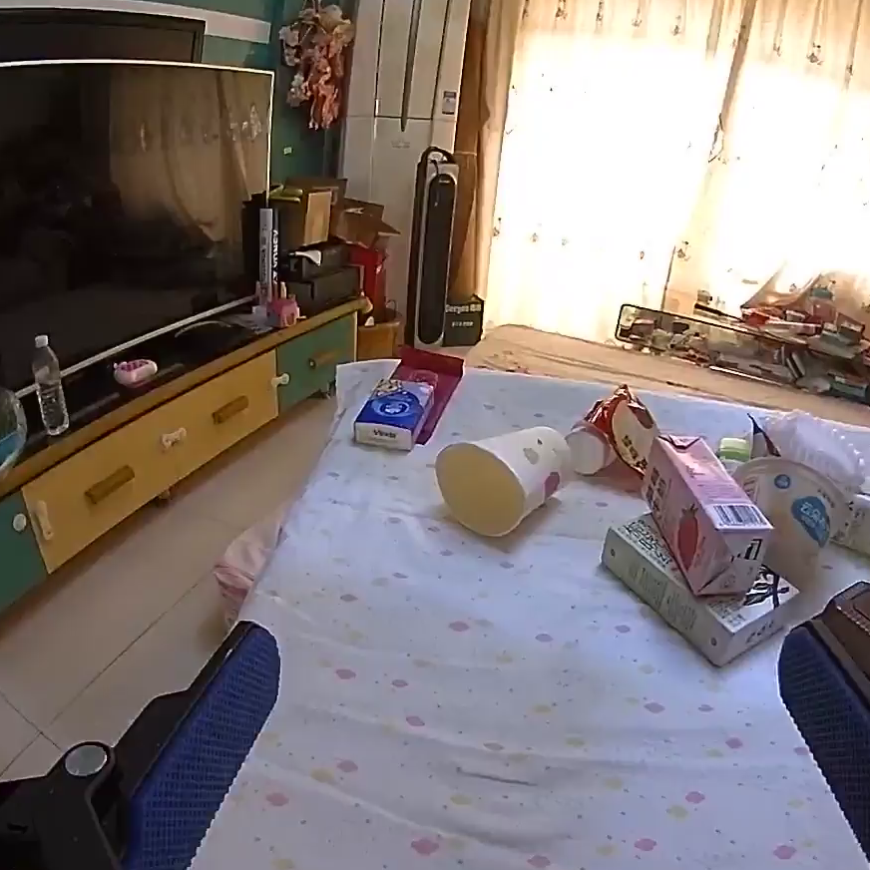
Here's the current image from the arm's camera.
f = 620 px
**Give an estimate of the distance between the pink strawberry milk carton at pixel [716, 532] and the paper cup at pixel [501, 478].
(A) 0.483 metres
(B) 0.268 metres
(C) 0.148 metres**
C

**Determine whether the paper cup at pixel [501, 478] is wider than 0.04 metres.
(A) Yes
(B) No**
A

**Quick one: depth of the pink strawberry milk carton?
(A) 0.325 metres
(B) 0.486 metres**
A

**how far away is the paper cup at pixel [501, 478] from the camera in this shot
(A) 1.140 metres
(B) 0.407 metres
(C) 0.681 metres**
B

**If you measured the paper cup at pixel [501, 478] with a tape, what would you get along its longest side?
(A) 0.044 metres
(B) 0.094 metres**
B

